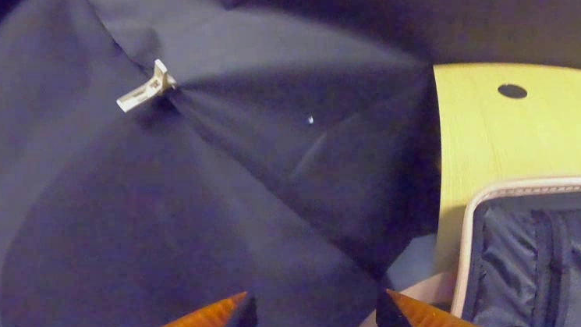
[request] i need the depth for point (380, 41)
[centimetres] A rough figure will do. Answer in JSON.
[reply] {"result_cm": 40}
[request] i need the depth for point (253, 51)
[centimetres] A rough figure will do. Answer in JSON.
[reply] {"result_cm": 36}
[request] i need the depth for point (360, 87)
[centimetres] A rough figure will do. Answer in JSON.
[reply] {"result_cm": 46}
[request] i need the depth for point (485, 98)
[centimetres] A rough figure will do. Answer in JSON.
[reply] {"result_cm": 30}
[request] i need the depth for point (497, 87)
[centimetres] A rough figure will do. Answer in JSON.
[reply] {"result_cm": 30}
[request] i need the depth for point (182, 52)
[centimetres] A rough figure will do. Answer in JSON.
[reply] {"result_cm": 33}
